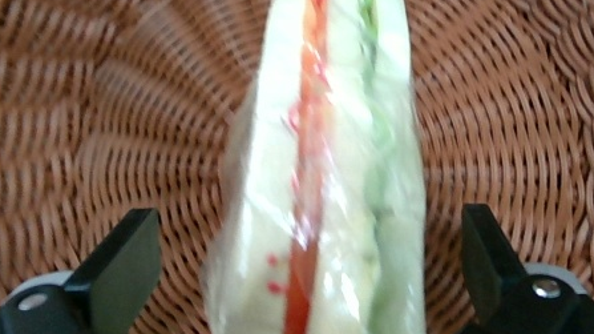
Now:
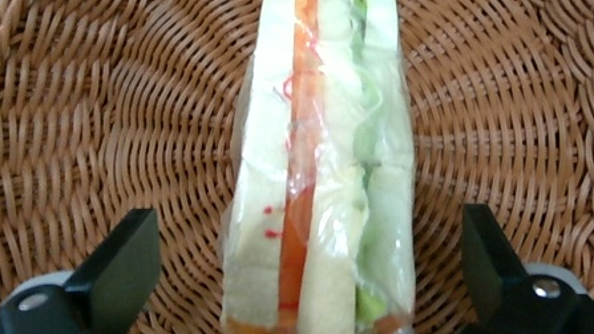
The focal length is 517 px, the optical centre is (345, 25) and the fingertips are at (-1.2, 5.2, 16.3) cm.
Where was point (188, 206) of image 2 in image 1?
[167, 223]
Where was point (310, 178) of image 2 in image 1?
[317, 224]
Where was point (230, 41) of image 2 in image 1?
[226, 51]
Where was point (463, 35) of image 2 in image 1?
[470, 64]
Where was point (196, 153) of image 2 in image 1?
[180, 167]
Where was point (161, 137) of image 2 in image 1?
[144, 146]
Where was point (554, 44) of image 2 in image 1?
[562, 81]
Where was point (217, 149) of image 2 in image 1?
[204, 164]
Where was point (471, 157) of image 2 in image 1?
[469, 193]
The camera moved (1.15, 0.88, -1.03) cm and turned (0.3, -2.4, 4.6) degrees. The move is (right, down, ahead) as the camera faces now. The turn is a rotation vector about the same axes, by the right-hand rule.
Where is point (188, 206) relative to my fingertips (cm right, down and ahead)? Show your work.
Same point in image 1: (167, 223)
Lens distortion: small
Corrected for the turn = (167, 223) rotated by (-0.3, 2.4, -4.6) degrees = (207, 236)
Disparity in y = 236 - 206 = 30 px
Pixels from centre = 236 - 25 = 211 px
Depth = (focal length * move down - pixels from centre * move ahead) / disparity = (517 * 0.88 - 211 * (-1.03)) / 30 = (454.96 - (-217.33)) / 30 = 672.29 / 30 = 22.4 cm
Right of the camera = (x - centre x) * depth / focal length = (188 - 345) * 22.4 / 517 = -6.8 cm
Down from the camera = (y - centre y) * depth / focal length = (206 - 25) * 22.4 / 517 = 7.8 cm
From the fingertips = (right, down, depth) - fingertips = (-6.8, 7.8, 22.4) - (-1.2, 5.2, 16.3) = (-5.6, 2.6, 6.1) cm
Would closing now pinch that exact spot? no
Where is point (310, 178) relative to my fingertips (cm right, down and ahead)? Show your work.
Same point in image 1: (317, 224)
Lens distortion: small
Corrected for the turn = (317, 224) rotated by (-0.3, 2.4, -4.6) degrees = (355, 228)
Disparity in y = 228 - 178 = 50 px
Pixels from centre = 228 - 25 = 203 px
Depth = (focal length * move down - pixels from centre * move ahead) / disparity = (517 * 0.88 - 203 * (-1.03)) / 50 = (454.96 - (-209.09)) / 50 = 664.05 / 50 = 13.3 cm
Right of the camera = (x - centre x) * depth / focal length = (310 - 345) * 13.3 / 517 = -0.9 cm
Down from the camera = (y - centre y) * depth / focal length = (178 - 25) * 13.3 / 517 = 3.9 cm
From the fingertips = (right, down, depth) - fingertips = (-0.9, 3.9, 13.3) - (-1.2, 5.2, 16.3) = (0.3, -1.3, -3.0) cm
Would closing now pinch that exact spot? maybe
